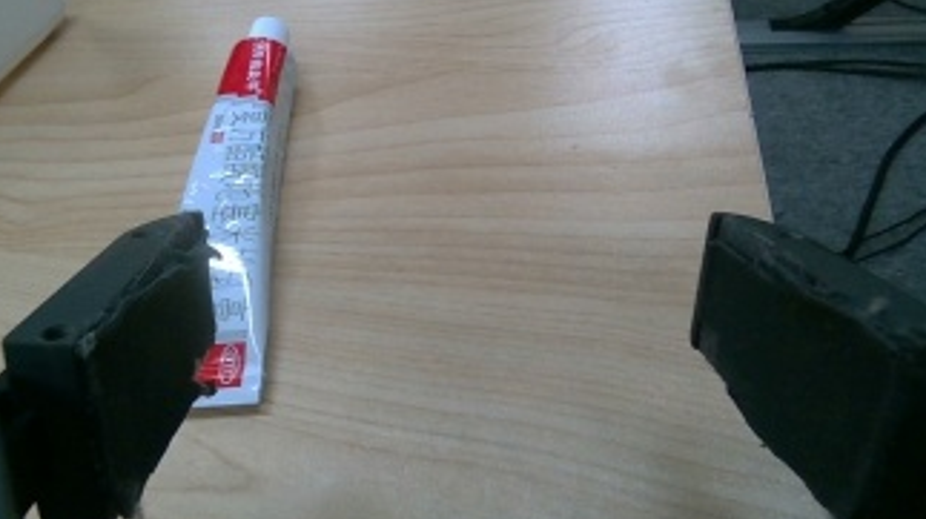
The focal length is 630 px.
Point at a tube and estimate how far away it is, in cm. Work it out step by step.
Position in the image: (242, 199)
Edges: (180, 207), (277, 217)
Span in pixels = sqrt((277 - 180)**2 + (217 - 207)**2) = 98 px
Physical span ~ 2.5 cm
Distance from the camera = focal length * physical span / span in pixels = 630 * 2.5 / 98 = 16.1 cm
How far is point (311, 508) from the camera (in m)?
0.117
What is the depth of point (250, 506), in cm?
11.9
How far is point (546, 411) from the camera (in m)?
0.121
